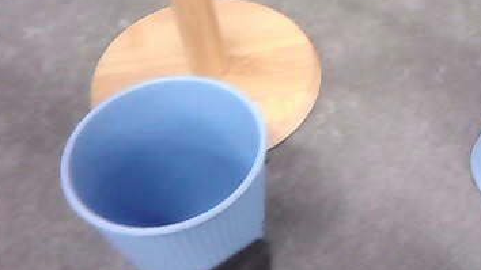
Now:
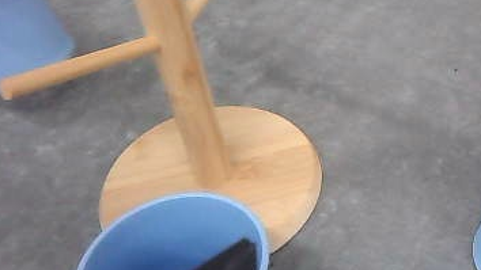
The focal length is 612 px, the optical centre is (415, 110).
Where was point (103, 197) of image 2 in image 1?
[94, 83]
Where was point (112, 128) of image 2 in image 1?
[104, 14]
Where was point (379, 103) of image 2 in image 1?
[383, 7]
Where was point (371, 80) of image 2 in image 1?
out of view
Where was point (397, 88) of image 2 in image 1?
out of view
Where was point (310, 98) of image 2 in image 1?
out of view
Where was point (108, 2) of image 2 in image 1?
out of view
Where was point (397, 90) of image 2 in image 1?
out of view
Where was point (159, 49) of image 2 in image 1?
out of view
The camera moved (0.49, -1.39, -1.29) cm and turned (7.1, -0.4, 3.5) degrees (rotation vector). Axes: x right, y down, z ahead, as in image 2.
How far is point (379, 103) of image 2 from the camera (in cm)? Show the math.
Same point in image 1: (383, 7)
Lens distortion: small
With the camera's turn undone = (383, 7) rotated by (-7.1, 0.4, -3.5) degrees = (384, 86)
Disparity in y = 86 − 103 = -17 px
Pixels from centre = 86 − 110 = -24 px
Depth = (focal length × move down − pixels from centre × move ahead) / disparity = (612 × (-1.39) − (-24) × (-1.29)) / (-17) = (-850.68 − 30.96) / (-17) = -881.64 / (-17) = 51.9 cm
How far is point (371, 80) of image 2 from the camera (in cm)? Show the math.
Same point in image 1: out of view, so can't triangulate
Estimated depth ≈ 53.5 cm
